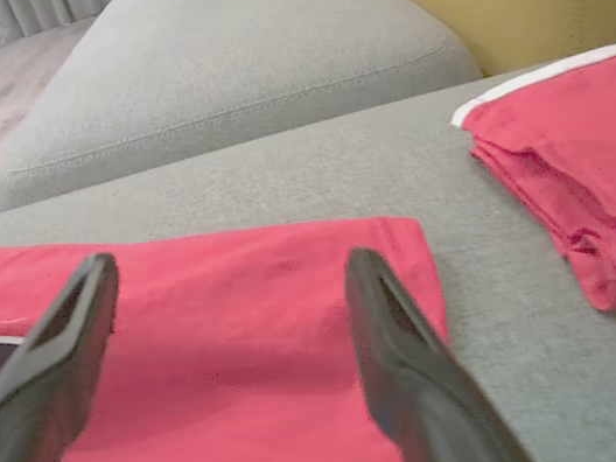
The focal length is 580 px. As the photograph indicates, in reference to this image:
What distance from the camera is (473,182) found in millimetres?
297

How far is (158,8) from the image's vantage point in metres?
0.975

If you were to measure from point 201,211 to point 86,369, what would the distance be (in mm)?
244

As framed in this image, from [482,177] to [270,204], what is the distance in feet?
0.353

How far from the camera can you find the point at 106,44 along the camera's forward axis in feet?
2.802

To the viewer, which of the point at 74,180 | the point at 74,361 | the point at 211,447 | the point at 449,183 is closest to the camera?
the point at 74,361

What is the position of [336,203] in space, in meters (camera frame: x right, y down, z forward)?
(0.014, -0.014, 0.302)

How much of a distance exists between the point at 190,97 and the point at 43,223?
285 mm

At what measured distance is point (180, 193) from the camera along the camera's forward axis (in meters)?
0.355

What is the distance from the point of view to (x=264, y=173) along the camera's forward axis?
353mm

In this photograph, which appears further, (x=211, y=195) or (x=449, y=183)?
(x=211, y=195)

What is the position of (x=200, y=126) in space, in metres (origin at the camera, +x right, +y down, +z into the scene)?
(-0.112, -0.109, 0.591)

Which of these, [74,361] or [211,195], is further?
[211,195]

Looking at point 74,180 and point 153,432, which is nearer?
point 153,432

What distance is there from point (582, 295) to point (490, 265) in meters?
0.034

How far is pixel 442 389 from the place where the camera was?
0.079 metres

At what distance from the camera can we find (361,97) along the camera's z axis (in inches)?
23.63

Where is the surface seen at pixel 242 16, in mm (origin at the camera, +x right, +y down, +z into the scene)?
(-89, -290, 771)

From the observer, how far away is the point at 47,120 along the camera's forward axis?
64.4 centimetres

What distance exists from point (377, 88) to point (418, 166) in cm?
30.2

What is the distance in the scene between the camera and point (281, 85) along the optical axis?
60.0 centimetres

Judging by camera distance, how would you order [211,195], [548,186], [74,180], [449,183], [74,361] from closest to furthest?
1. [74,361]
2. [548,186]
3. [449,183]
4. [211,195]
5. [74,180]

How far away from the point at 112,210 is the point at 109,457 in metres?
0.199
